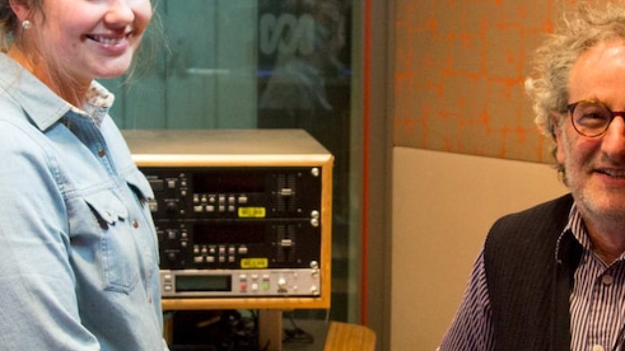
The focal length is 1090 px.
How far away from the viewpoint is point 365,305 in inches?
122

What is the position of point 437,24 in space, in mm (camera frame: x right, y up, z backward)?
(324, 392, -2830)

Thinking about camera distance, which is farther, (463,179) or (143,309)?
(463,179)

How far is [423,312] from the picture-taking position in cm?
297

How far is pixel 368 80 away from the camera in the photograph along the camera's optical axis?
9.81 ft

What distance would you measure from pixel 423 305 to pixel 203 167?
1084mm

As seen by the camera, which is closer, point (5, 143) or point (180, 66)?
point (5, 143)

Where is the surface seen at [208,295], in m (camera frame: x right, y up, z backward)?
(-0.20, -0.23, -2.11)

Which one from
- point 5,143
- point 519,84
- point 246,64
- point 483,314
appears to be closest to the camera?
point 5,143

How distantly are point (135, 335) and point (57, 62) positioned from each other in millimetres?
358

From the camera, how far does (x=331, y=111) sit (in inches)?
126

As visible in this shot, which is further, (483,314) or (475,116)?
(475,116)

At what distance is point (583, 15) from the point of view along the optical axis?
1.57 m

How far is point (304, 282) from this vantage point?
2122 mm

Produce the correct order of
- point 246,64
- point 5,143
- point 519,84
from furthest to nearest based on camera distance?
point 246,64
point 519,84
point 5,143

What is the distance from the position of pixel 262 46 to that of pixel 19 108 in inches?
74.3

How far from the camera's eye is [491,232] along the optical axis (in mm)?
1652

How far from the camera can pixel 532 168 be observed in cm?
263

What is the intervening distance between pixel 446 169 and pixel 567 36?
1.31 m

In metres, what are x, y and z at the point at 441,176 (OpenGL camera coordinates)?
(0.34, 0.00, -2.87)

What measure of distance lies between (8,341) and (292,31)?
2.05 meters

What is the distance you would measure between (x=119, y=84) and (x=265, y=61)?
0.42 meters

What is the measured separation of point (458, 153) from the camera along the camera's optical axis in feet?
9.26
